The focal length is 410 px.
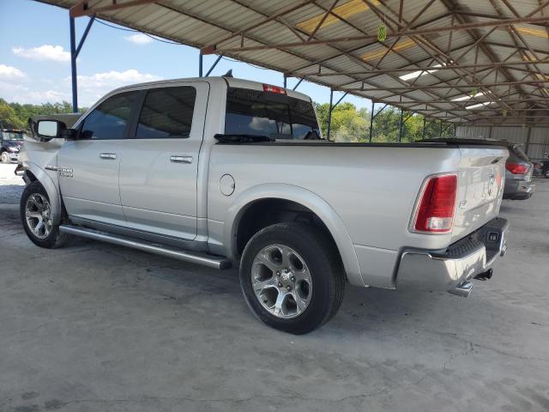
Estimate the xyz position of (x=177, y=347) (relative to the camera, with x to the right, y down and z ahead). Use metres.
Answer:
(-0.65, 0.95, 2.78)

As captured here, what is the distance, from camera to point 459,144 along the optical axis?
2.57m

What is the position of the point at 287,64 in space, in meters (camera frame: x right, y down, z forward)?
(0.50, -5.33, 15.53)

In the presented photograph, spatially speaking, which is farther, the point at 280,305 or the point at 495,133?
the point at 495,133

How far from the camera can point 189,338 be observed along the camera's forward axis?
290 cm

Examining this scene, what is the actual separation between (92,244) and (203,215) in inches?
101

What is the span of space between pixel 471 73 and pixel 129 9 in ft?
48.9

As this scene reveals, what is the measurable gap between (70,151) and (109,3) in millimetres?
6862

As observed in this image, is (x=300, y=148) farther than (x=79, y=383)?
Yes

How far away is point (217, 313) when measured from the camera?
334cm

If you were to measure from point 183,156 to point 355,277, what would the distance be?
5.58 feet

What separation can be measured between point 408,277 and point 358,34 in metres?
12.4

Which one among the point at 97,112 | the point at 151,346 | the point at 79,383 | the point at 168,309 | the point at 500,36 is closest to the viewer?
the point at 79,383

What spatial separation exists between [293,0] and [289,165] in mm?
9272

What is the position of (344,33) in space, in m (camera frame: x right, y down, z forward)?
(2.23, -5.50, 13.09)

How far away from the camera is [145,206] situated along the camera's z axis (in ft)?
12.1

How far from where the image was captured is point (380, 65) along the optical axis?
1722cm

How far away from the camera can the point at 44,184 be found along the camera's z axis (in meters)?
4.55

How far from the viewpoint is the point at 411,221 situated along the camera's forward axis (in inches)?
95.3

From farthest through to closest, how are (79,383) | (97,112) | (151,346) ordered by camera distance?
(97,112)
(151,346)
(79,383)

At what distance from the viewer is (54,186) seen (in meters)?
4.52

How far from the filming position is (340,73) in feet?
54.4

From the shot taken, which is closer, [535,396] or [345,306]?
[535,396]
